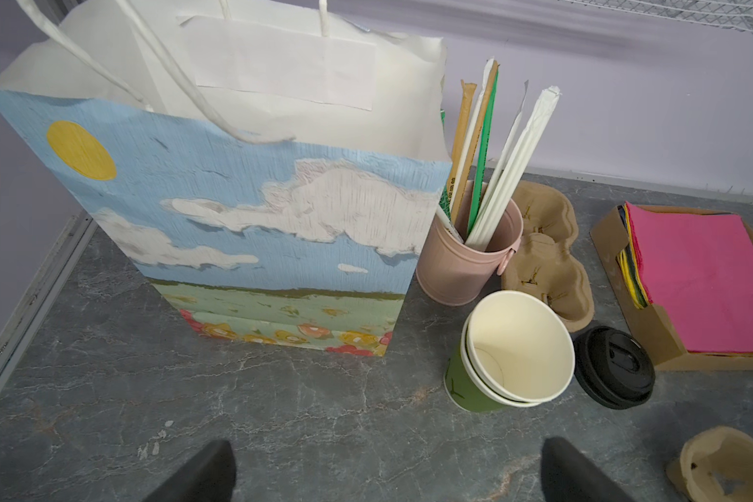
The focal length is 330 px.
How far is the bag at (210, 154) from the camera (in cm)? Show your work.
Physical size ≈ 20.7 cm
Endpoints: (17, 132), (444, 182)
Size in the image = sqrt((444 - 17)^2 + (182 - 132)^2) = 430 px
Depth = focal length * physical size / size in the image = 330 * 20.7 / 430 = 15.9 cm
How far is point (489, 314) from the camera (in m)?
0.30
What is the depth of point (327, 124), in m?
0.26
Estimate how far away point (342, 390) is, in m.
0.36
